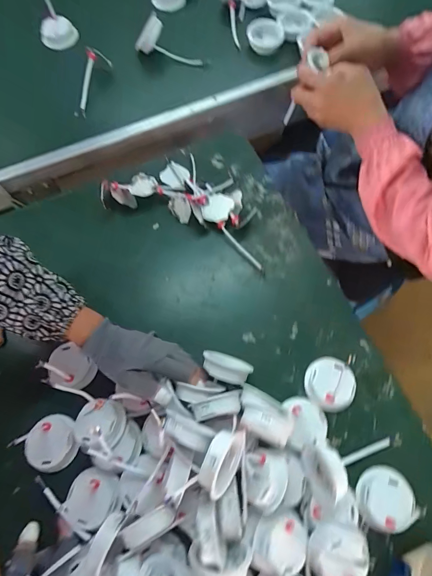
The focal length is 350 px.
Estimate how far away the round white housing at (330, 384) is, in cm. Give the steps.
Endpoints: (329, 356), (329, 413)
Real size ≈ 8.1 cm
Size in pixels = 413 - 356 = 57 px
Depth = focal length × real size / size in pixels = 350 × 8.1 / 57 = 49.7 cm
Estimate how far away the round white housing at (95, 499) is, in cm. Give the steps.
Endpoints: (107, 472), (80, 527)
Real size ≈ 7.9 cm
Size in pixels = √((107 - 80)² + (527 - 472)²) = 61 px
Depth = focal length × real size / size in pixels = 350 × 7.9 / 61 = 45.3 cm
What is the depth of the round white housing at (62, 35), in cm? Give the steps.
Endpoints: (39, 33), (79, 33)
Real size ≈ 8.2 cm
Size in pixels = 79 - 39 = 40 px
Depth = focal length × real size / size in pixels = 350 × 8.2 / 40 = 71.7 cm
